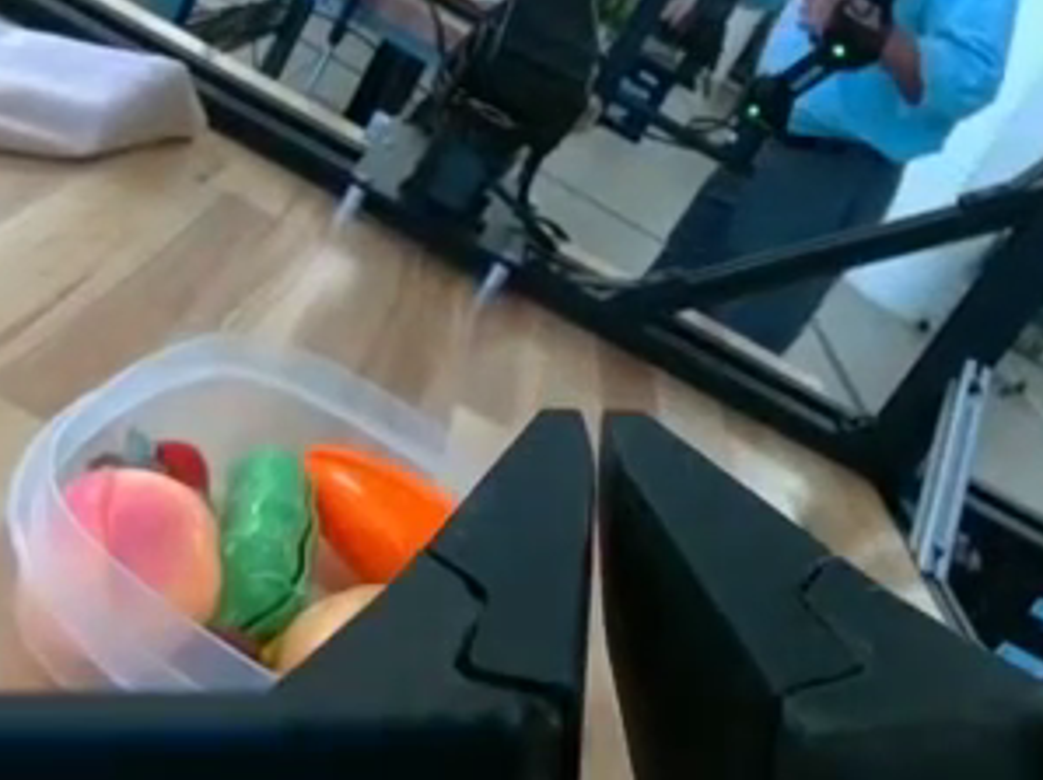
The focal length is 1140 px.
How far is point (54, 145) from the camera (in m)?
0.549
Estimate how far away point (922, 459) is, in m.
0.790
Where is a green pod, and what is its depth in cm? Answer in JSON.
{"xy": [271, 491], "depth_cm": 34.7}
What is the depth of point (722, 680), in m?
0.069
